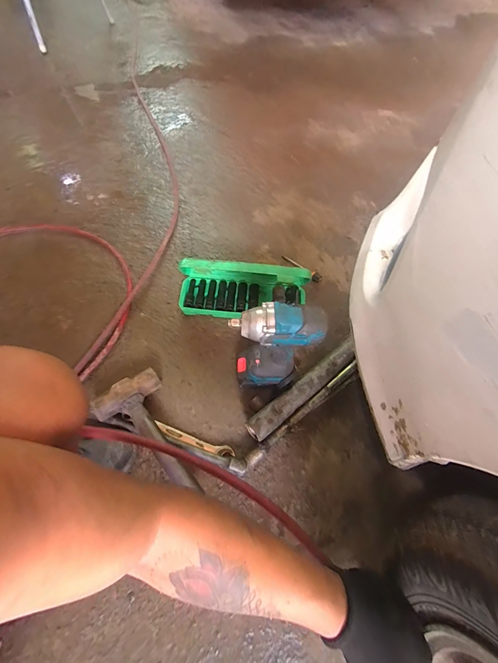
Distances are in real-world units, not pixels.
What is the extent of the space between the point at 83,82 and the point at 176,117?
0.453 metres

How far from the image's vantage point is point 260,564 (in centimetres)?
28.4

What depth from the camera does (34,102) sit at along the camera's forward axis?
43.51 inches

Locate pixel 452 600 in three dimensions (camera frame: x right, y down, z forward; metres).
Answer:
(0.177, 0.234, 0.270)

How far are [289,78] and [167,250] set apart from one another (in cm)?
109.4

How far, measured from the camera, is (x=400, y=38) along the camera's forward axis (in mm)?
1504

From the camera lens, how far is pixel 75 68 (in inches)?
50.23

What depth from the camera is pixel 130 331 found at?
27.47 inches

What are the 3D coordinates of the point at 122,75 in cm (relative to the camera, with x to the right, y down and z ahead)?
(-50.4, -101.8, 123.6)

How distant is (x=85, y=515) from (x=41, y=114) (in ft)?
4.490

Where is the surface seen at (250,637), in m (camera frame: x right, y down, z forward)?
(0.002, 0.458, 0.466)

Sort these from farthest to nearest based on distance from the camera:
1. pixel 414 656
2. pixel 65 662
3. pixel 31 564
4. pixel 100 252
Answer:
pixel 100 252 → pixel 65 662 → pixel 414 656 → pixel 31 564

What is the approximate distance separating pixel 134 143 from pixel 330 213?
0.691 metres

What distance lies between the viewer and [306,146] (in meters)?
1.063

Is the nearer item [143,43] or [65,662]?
[65,662]

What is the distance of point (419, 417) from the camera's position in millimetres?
275

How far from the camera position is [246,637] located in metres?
0.466

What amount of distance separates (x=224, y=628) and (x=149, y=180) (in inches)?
41.89

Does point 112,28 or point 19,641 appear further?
point 112,28

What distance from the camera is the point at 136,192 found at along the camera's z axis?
0.917 m

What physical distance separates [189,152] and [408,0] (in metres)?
1.770

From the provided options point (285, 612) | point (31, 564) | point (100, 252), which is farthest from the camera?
point (100, 252)
